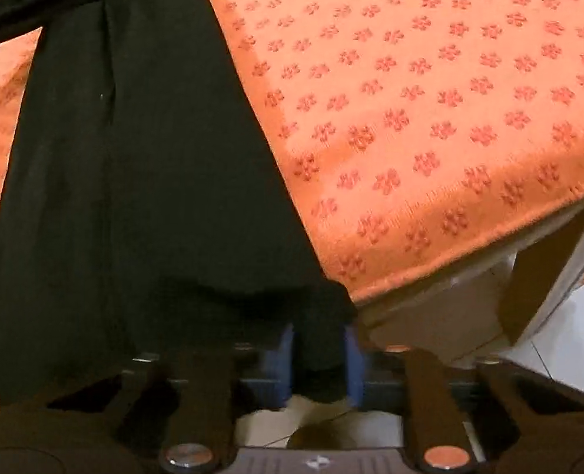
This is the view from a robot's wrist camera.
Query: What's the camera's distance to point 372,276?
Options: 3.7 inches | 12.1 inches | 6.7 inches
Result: 6.7 inches
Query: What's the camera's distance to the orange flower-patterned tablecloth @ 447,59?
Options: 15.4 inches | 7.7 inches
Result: 7.7 inches
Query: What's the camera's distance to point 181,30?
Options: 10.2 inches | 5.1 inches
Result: 10.2 inches
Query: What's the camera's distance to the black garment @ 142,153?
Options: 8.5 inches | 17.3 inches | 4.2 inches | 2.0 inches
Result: 8.5 inches
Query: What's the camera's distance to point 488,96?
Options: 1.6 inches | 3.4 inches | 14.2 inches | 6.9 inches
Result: 6.9 inches
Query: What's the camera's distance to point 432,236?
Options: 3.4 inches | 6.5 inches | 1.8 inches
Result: 6.5 inches
